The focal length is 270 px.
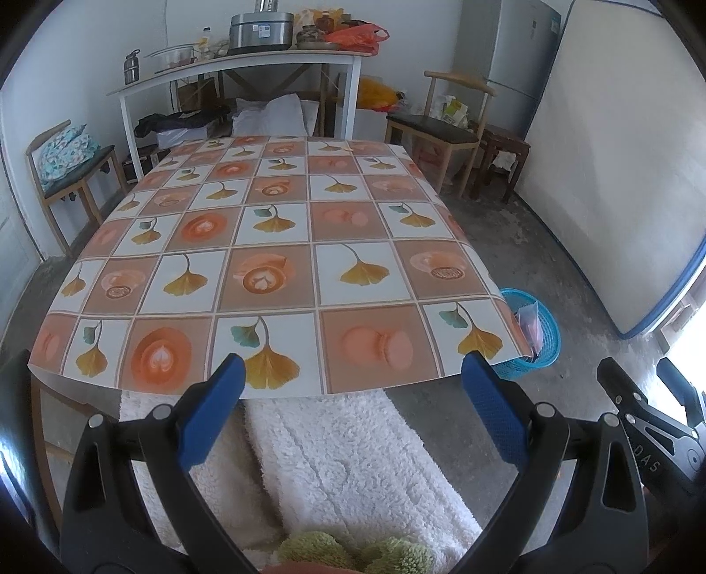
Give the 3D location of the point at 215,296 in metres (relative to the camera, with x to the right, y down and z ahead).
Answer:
(-0.138, 0.014, 0.245)

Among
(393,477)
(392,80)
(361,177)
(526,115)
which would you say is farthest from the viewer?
(392,80)

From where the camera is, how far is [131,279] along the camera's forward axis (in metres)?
0.24

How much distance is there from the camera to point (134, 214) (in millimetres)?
333

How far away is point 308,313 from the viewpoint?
24.2 centimetres

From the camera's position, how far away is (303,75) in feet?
5.29

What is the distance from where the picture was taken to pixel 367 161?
0.51 m

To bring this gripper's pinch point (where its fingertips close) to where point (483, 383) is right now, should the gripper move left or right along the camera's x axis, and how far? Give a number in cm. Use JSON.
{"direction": "right", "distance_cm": 4.8}

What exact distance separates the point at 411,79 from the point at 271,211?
89.49 inches

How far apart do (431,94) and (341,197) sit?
1.32 m

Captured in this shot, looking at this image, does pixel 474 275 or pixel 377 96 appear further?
pixel 377 96

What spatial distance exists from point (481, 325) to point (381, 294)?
10.6 cm

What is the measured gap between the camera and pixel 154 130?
36.92 inches

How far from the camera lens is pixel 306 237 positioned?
12.64 inches

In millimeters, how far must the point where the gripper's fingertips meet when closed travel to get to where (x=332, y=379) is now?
82

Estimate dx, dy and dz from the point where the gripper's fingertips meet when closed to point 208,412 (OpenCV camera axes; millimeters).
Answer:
(-48, 9, -57)

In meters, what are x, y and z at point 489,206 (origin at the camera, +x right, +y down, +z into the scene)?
(0.810, -0.449, 1.446)

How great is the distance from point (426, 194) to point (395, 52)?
2123 mm

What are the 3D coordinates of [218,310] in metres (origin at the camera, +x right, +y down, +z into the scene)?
(-0.128, 0.027, 0.233)

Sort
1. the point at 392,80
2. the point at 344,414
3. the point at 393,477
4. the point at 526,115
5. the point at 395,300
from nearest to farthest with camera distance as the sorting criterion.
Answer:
the point at 393,477 → the point at 344,414 → the point at 395,300 → the point at 526,115 → the point at 392,80

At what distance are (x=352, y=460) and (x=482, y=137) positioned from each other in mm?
1605

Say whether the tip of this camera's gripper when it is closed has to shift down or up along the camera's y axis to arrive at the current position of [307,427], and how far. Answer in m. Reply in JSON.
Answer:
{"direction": "down", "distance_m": 0.073}

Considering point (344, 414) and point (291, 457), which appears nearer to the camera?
point (291, 457)

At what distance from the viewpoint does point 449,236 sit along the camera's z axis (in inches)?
13.80

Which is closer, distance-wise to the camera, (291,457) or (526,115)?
(291,457)

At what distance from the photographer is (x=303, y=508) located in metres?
0.14

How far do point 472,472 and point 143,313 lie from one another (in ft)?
2.46
